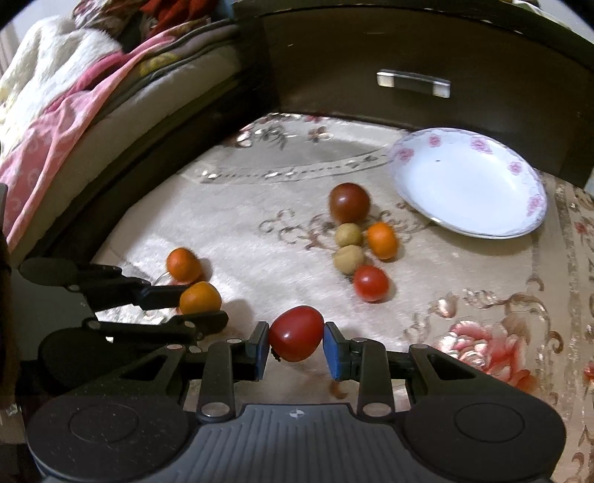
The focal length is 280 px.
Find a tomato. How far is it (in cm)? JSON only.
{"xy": [296, 332], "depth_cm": 13.1}
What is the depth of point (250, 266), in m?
0.258
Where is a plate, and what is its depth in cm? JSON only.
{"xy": [472, 178], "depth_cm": 26.5}
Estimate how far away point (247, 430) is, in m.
0.050
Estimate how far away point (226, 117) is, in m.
0.406
